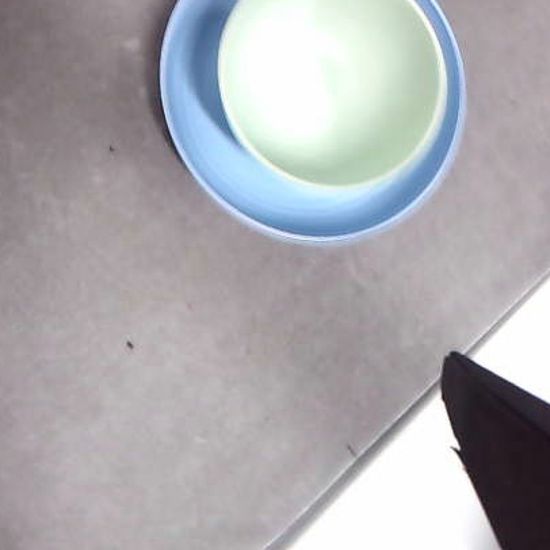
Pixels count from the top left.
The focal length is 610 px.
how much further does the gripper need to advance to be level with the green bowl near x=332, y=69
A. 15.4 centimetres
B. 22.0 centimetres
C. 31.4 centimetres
C.

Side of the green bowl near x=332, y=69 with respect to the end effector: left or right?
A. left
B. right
B.

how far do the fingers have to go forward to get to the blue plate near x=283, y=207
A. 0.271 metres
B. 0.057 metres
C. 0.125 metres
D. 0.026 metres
A.

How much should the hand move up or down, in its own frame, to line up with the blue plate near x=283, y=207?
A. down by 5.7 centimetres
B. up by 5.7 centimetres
A.

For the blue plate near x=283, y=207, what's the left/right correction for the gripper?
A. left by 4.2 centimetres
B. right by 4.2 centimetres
B.

